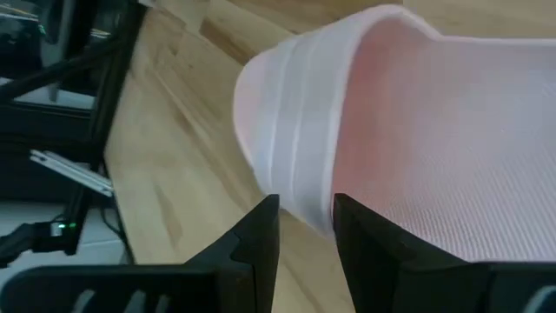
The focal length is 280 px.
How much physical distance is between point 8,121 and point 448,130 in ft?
2.177

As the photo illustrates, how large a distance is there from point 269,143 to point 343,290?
0.101 m

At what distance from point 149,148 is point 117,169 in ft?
0.481

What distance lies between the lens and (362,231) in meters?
0.077

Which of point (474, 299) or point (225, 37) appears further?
point (225, 37)

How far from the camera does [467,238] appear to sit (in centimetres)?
12.1

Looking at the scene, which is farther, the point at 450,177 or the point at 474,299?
the point at 450,177

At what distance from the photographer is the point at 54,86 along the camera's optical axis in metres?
0.483

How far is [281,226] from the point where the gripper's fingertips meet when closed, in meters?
0.104

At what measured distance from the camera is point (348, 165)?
0.515 ft

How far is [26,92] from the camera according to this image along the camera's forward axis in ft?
1.479

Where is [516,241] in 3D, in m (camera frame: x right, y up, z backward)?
(0.092, -0.033, -0.111)

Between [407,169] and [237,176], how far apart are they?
0.150 m

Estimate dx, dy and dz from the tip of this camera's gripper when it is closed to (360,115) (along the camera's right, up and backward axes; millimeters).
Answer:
(32, 41, -45)

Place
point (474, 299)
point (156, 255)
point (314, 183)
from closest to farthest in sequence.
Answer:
point (474, 299), point (314, 183), point (156, 255)

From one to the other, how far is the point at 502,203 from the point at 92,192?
70.8 centimetres

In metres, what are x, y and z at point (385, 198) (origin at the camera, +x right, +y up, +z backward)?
(0.053, -0.021, -0.146)

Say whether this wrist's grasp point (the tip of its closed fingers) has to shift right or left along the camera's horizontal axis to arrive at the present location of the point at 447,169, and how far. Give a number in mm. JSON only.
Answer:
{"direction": "right", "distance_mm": 66}

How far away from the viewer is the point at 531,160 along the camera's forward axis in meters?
0.111

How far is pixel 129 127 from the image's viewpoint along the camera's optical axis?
1.564 feet

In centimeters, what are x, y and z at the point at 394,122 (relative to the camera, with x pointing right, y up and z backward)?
(5.8, 1.8, -14.7)

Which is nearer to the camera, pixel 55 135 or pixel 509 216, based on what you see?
pixel 509 216

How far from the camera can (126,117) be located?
49.7 cm

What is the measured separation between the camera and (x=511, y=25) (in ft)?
0.403

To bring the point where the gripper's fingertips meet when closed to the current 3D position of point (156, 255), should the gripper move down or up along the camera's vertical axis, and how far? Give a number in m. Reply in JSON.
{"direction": "down", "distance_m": 0.105}

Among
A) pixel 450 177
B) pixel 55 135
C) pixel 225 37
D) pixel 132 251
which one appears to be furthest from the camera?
pixel 55 135

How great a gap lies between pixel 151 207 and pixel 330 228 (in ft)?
1.100
